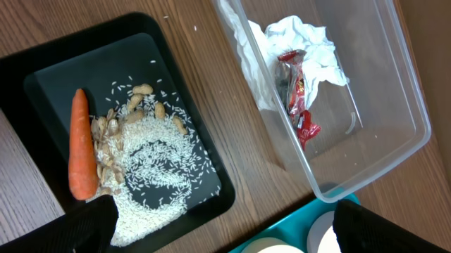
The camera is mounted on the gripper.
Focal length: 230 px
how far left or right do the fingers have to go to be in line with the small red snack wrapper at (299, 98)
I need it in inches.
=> right by 3.9in
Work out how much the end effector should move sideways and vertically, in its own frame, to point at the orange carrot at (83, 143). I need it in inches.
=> left by 6.7in, down by 2.6in
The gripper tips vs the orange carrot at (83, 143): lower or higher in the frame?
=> lower
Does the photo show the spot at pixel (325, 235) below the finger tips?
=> yes
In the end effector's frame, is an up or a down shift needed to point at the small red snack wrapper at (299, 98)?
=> down
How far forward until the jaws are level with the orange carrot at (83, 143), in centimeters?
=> 16.5cm
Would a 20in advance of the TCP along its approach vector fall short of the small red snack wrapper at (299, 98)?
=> no
